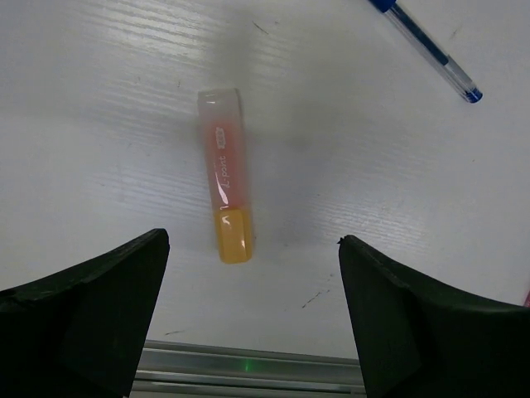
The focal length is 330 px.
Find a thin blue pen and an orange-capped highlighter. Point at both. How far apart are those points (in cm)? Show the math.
Thin blue pen: pixel (444, 64), depth ≈ 19.8 cm
Orange-capped highlighter: pixel (219, 114), depth ≈ 20.0 cm
Difference in the image plane ≈ 14.2 cm
Depth difference = 20.0 − 19.8 = 0.2 cm
Straight-line distance = √(difference in the image plane² + depth difference²) = √(14.2² + 0.2²) = 14.2 cm
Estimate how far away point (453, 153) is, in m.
0.226
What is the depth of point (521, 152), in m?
0.230
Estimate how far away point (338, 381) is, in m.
0.314
